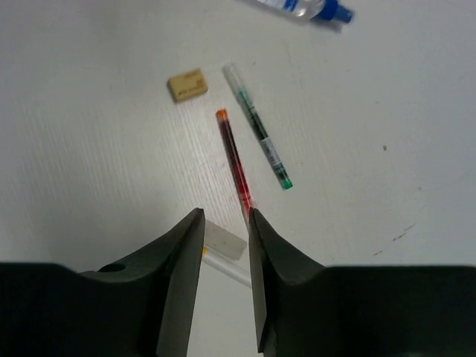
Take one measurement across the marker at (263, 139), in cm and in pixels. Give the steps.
Real span ≈ 14.2 cm
Endpoints: (227, 66), (288, 188)
Span in the image = sqrt((288 - 227)^2 + (188 - 66)^2) = 136 px
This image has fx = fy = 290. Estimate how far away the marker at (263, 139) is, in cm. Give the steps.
Distance = focal length * real span / span in the image = 290 * 14.2 / 136 = 30.3 cm
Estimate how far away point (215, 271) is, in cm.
29.3
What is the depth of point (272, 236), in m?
0.10
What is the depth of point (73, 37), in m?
0.26
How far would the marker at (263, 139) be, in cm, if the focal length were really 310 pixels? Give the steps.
Distance = focal length * real span / span in the image = 310 * 14.2 / 136 = 32.4 cm
